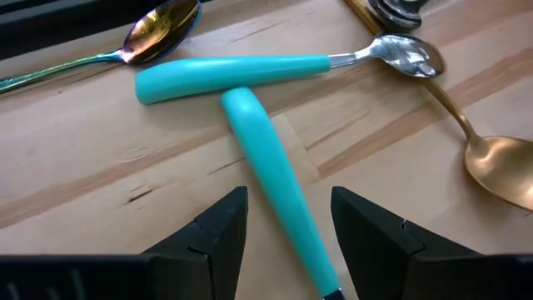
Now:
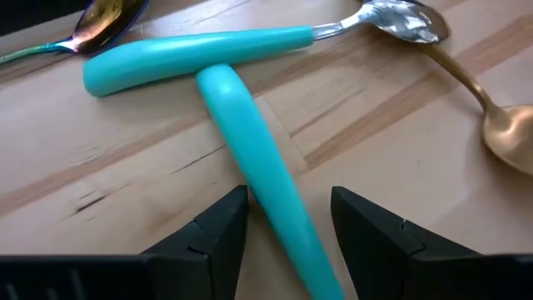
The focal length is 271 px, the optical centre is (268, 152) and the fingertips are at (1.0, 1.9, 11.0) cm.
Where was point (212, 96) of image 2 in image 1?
[233, 113]
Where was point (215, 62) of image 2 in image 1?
[242, 83]
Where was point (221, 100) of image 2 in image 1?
[240, 117]
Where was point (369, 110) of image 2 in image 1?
[373, 131]
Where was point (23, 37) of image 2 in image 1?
[78, 45]
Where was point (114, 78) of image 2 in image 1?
[157, 91]
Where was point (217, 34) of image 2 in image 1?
[247, 58]
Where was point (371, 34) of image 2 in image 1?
[379, 65]
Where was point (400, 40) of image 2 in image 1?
[403, 74]
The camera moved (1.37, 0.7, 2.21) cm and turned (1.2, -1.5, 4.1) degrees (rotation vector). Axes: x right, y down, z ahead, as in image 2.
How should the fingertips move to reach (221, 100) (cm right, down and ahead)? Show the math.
In image 1: (240, 117)
Lens distortion: small
With the camera's turn undone = (240, 117) rotated by (-1.2, 1.5, -4.1) degrees = (245, 125)
Shift in y = 125 - 100 = 25 px
Pixels from centre = 125 - 152 = -27 px
Depth = (focal length × move down - pixels from centre × move ahead) / shift = (271 × 0.7 - (-27) × 2.21) / 25 = (189.7 - (-59.67)) / 25 = 249.37 / 25 = 10.0 cm
Right of the camera = (x - centre x) × depth / focal length = (221 - 268) × 10.0 / 271 = -1.7 cm
Down from the camera = (y - centre y) × depth / focal length = (100 - 152) × 10.0 / 271 = -1.9 cm
Offset = (right, down, depth) - fingertips = (-1.7, -1.9, 10.0) - (1.0, 1.9, 11.0) = (-2.7, -3.8, -1.0) cm
Between the fingers? no
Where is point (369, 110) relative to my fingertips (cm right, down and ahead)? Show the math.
In image 1: (373, 131)
Lens distortion: small
With the camera's turn undone = (373, 131) rotated by (-1.2, 1.5, -4.1) degrees = (379, 129)
Shift in y = 129 - 110 = 19 px
Pixels from centre = 129 - 152 = -23 px
Depth = (focal length × move down - pixels from centre × move ahead) / shift = (271 × 0.7 - (-23) × 2.21) / 19 = (189.7 - (-50.83)) / 19 = 240.53 / 19 = 12.7 cm
Right of the camera = (x - centre x) × depth / focal length = (369 - 268) × 12.7 / 271 = 4.7 cm
Down from the camera = (y - centre y) × depth / focal length = (110 - 152) × 12.7 / 271 = -2.0 cm
Offset = (right, down, depth) - fingertips = (4.7, -2.0, 12.7) - (1.0, 1.9, 11.0) = (3.7, -3.9, 1.7) cm
Between the fingers? no
